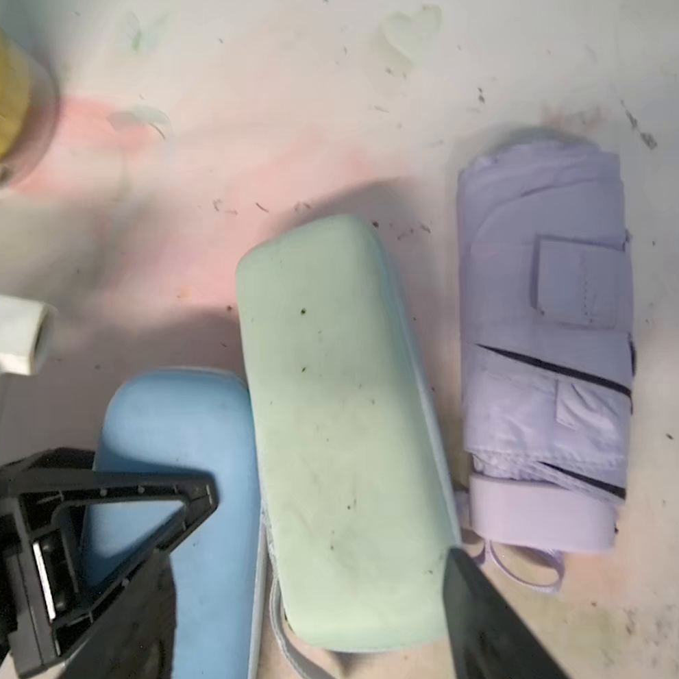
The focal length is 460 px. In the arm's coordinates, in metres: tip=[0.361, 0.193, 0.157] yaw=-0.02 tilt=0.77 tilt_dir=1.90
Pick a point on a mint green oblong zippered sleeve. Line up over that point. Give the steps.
Mint green oblong zippered sleeve: at (336, 436)
Where the gripper would land: (377, 504)
Offset right in the picture ~ -0.016 m
Offset up in the picture ~ 0.024 m
Picture right, in the arm's axes = (cos(yaw), sin(yaw)) = (cos(-0.02), sin(-0.02)) = (1.000, -0.020)
Picture up, in the arm's axes = (-sin(yaw), cos(yaw)) = (0.020, 1.000)
Move = offset right * picture right + offset up * picture up = -0.016 * (1.000, -0.020) + 0.024 * (0.020, 1.000) = (-0.016, 0.024) m
Target = tip + move = (0.361, 0.193) + (-0.016, 0.024) = (0.345, 0.217) m
Distance to move = sqrt((-0.016)**2 + 0.024**2) = 0.029 m
Lined up to begin with (within 0.02 m)? 0.029 >= 0.02, so no
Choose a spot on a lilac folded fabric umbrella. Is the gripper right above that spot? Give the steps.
Lilac folded fabric umbrella: at (549, 350)
Where the gripper would land: (377, 504)
Offset right in the picture ~ 0.070 m
Offset up in the picture ~ 0.056 m
Picture right, in the arm's axes = (cos(yaw), sin(yaw)) = (cos(-0.02), sin(-0.02)) = (1.000, -0.020)
Picture up, in the arm's axes = (-sin(yaw), cos(yaw)) = (0.020, 1.000)
Move = offset right * picture right + offset up * picture up = 0.070 * (1.000, -0.020) + 0.056 * (0.020, 1.000) = (0.071, 0.055) m
Target = tip + move = (0.361, 0.193) + (0.071, 0.055) = (0.432, 0.248) m
Distance to move = sqrt(0.071**2 + 0.055**2) = 0.090 m
Lined up (within 0.02 m)? 0.090 >= 0.02, so no
